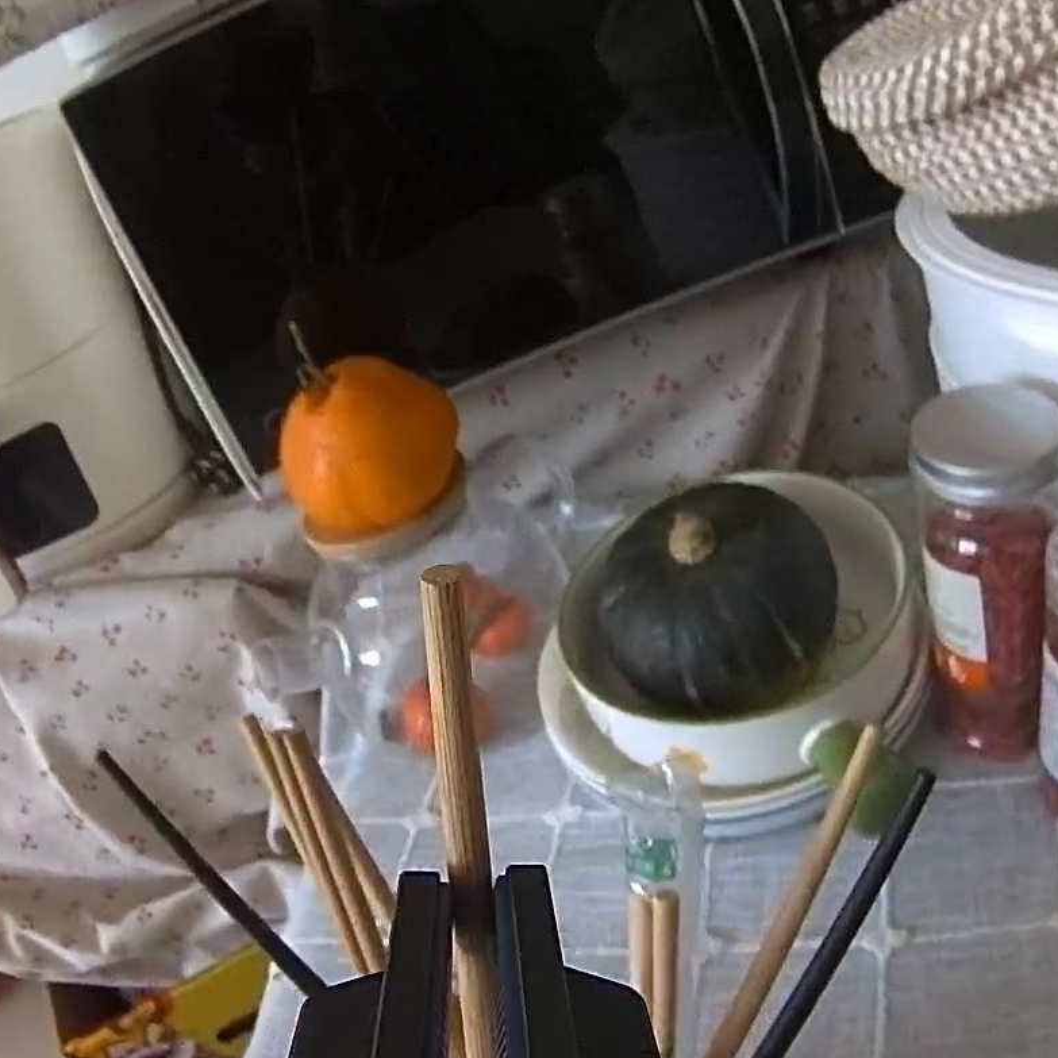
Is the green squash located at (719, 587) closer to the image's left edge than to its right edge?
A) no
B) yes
A) no
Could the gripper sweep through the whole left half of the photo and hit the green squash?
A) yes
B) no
B) no
